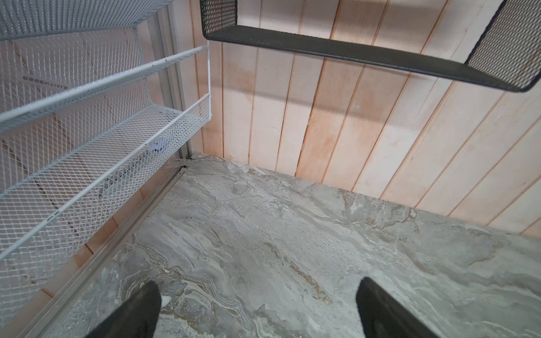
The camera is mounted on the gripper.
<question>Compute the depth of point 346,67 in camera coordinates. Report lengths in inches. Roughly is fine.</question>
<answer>Approximately 14 inches.</answer>
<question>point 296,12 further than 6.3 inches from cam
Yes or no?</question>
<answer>Yes.</answer>
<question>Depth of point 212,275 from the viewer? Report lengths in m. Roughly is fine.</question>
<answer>Approximately 0.29 meters.</answer>
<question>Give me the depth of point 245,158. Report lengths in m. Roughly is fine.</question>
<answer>Approximately 0.50 meters.</answer>
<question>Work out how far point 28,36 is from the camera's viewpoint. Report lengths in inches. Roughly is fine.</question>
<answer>Approximately 7 inches.</answer>
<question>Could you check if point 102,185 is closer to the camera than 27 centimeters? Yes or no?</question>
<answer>Yes.</answer>
